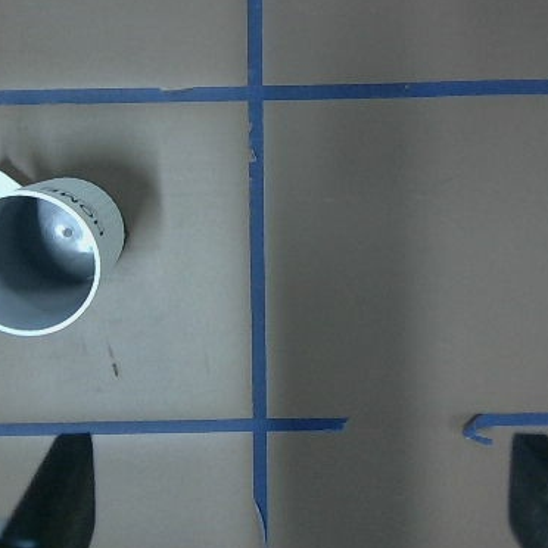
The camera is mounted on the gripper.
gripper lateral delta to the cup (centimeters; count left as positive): 16.1
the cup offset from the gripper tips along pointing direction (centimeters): 30.9
